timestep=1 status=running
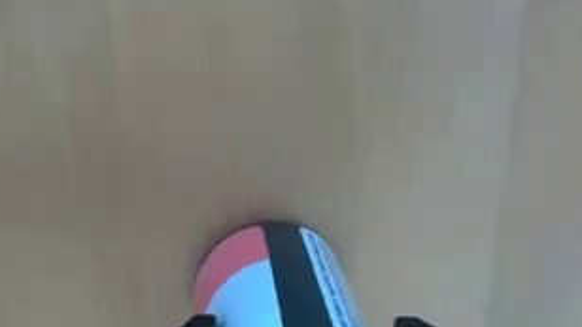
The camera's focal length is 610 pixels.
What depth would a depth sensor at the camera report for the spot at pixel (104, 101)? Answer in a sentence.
The spot at pixel (104, 101) has a depth from the camera of 12.0 cm.
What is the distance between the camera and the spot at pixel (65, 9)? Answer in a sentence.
The camera is separated from the spot at pixel (65, 9) by 11.3 cm.
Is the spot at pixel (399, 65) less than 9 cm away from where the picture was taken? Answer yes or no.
no
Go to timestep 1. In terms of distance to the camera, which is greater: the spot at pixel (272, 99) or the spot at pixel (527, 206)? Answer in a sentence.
Of the spot at pixel (272, 99) and the spot at pixel (527, 206), the one with the larger depth is the spot at pixel (527, 206).
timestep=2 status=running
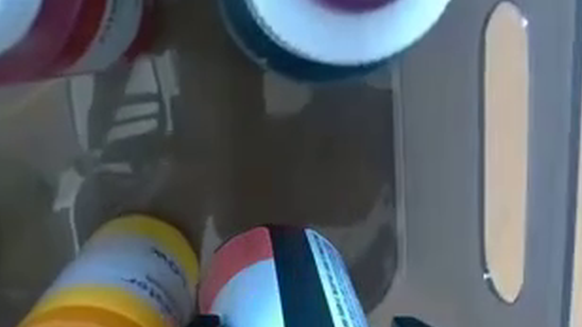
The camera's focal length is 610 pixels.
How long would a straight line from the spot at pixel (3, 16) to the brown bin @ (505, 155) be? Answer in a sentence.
The actual distance between the spot at pixel (3, 16) and the brown bin @ (505, 155) is close to 14.9 cm.
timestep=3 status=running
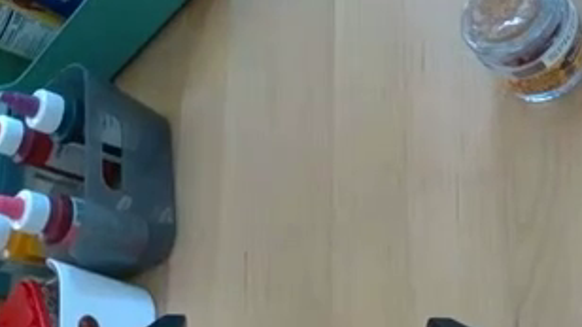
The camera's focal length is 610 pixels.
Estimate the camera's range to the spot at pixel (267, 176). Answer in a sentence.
In camera coordinates, the spot at pixel (267, 176) has a depth of 39.3 cm.
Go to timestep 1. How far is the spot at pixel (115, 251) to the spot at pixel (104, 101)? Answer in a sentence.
The actual distance between the spot at pixel (115, 251) and the spot at pixel (104, 101) is close to 3.3 cm.
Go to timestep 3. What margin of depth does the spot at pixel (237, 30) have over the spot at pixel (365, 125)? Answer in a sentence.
The front-to-back separation from the spot at pixel (365, 125) back to the spot at pixel (237, 30) is 9.8 cm.
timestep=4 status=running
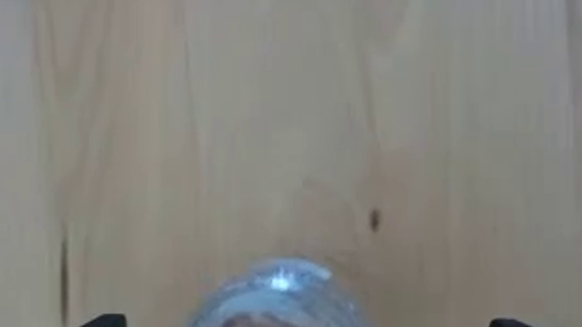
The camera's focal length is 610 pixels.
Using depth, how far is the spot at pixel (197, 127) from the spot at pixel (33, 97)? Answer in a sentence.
The spot at pixel (33, 97) lies at a distance from the spot at pixel (197, 127) of about 4.9 cm.
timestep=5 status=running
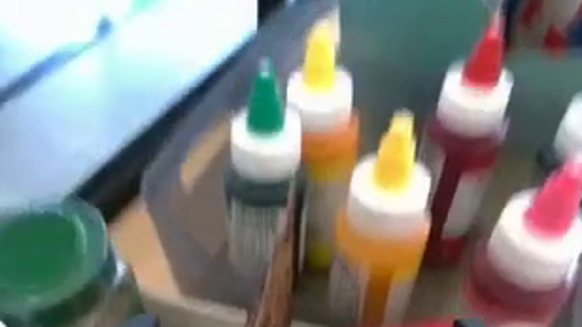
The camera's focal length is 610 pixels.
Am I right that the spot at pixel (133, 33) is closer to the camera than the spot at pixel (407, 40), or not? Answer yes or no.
no
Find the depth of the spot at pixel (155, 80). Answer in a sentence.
The distance from the camera to the spot at pixel (155, 80) is 195.7 cm.
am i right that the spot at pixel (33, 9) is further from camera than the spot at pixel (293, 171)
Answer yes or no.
yes
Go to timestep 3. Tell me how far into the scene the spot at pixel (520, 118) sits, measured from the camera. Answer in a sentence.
From the lens, the spot at pixel (520, 118) is about 30.1 cm away.
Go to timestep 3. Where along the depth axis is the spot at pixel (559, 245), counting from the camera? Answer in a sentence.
Judging by eye, the spot at pixel (559, 245) is 27.1 cm from the camera.
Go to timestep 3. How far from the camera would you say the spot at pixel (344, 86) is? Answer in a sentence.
Relative to the camera, the spot at pixel (344, 86) sits at a depth of 37.5 cm.
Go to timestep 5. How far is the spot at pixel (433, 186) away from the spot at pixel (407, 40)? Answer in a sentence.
Taking depth into account, the spot at pixel (433, 186) and the spot at pixel (407, 40) are 9.2 cm apart.
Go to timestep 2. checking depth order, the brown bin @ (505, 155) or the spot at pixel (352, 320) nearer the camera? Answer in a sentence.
Of the brown bin @ (505, 155) and the spot at pixel (352, 320), the one in front from the camera's view is the spot at pixel (352, 320).
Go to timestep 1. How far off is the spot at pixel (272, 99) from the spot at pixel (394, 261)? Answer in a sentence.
The straight-line distance between the spot at pixel (394, 261) and the spot at pixel (272, 99) is 4.9 cm.
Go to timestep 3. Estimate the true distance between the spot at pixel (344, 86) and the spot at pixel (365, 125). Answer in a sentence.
A straight line from the spot at pixel (344, 86) to the spot at pixel (365, 125) would be 3.2 cm long.
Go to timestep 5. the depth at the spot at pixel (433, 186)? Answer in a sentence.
Relative to the camera, the spot at pixel (433, 186) sits at a depth of 28.2 cm.
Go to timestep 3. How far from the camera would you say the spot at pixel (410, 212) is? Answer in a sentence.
The range from the camera to the spot at pixel (410, 212) is 32.1 cm.
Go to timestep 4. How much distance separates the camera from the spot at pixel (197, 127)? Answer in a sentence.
Measured from the camera, the spot at pixel (197, 127) is 16.5 cm away.
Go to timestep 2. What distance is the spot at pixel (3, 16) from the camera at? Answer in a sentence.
The spot at pixel (3, 16) appears at a camera distance of 7.5 cm.
